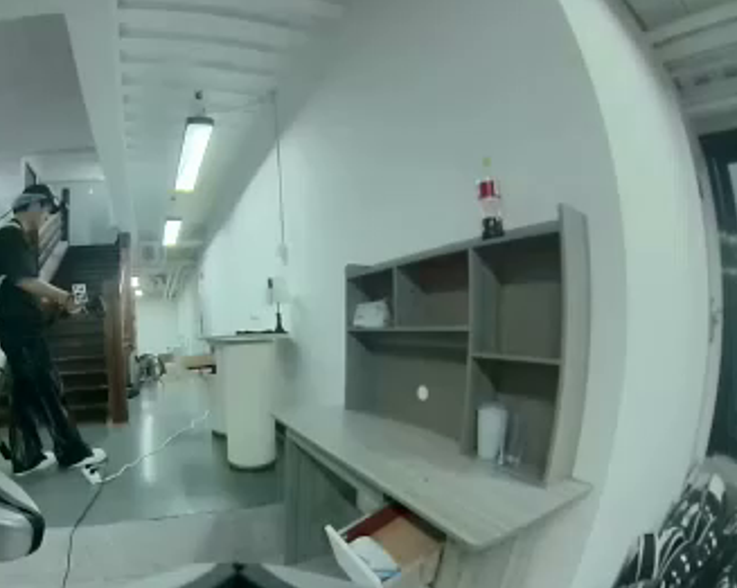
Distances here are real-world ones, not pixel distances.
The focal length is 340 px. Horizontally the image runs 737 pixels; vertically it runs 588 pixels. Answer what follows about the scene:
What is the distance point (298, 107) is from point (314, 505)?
2358mm

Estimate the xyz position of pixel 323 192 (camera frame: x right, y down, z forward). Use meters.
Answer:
(-0.227, -0.562, 1.942)

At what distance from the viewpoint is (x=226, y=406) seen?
1706 mm

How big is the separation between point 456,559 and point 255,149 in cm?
318.4

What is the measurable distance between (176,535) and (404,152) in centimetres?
181.0

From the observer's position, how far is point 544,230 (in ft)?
2.68

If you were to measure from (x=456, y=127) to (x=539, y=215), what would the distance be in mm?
431

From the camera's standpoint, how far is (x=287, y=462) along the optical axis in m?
1.23

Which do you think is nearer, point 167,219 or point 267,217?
point 267,217

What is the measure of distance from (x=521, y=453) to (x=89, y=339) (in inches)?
144.97

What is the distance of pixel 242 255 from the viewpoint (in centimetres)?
318.5

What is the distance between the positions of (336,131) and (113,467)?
7.345 ft

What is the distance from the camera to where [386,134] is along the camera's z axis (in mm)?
1487

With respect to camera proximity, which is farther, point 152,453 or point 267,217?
point 267,217

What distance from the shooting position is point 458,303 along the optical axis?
1.16m

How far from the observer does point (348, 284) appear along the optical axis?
148.0cm

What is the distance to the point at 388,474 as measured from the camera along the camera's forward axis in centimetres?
74.0

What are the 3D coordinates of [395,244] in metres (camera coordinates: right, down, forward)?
(0.107, -0.194, 1.430)

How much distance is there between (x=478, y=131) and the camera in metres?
1.11

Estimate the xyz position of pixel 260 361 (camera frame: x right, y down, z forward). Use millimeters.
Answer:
(-560, 347, 1729)

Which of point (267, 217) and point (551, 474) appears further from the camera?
point (267, 217)

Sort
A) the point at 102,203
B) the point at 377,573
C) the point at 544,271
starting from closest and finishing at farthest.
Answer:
1. the point at 377,573
2. the point at 544,271
3. the point at 102,203

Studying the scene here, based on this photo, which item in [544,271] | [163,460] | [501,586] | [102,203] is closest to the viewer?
[501,586]
